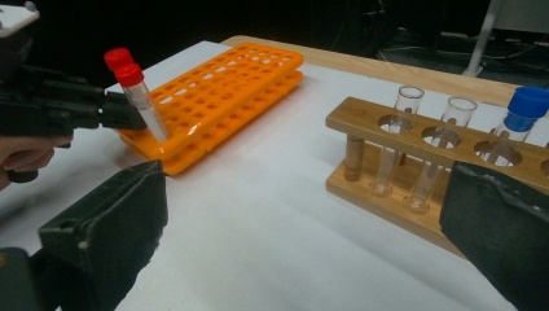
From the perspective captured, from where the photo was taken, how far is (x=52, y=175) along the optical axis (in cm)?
34.2

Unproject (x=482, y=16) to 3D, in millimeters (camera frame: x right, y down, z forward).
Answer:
(1265, -847, 1687)

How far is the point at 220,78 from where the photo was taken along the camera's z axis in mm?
369

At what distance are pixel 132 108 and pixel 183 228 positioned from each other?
12.4 centimetres

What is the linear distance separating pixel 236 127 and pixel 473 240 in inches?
11.26

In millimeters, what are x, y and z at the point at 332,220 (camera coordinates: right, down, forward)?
(51, 56, 241)

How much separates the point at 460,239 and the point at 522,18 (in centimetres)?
169.3

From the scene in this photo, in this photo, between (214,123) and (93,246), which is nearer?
(93,246)

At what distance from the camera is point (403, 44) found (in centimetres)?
189.2

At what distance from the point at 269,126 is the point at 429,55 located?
1.80 m

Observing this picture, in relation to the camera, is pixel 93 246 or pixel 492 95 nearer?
pixel 93 246

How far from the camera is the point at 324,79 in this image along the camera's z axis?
0.42 m

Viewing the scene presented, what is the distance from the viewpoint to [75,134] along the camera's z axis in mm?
407

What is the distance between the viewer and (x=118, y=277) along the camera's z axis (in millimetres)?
65

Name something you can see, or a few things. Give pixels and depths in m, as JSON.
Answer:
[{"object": "blue-capped tube", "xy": [525, 108], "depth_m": 0.139}, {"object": "wooden rack", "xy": [361, 122], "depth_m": 0.198}]

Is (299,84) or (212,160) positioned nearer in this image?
(212,160)

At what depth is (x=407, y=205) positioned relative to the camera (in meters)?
0.22

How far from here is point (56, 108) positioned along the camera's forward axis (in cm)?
23.3
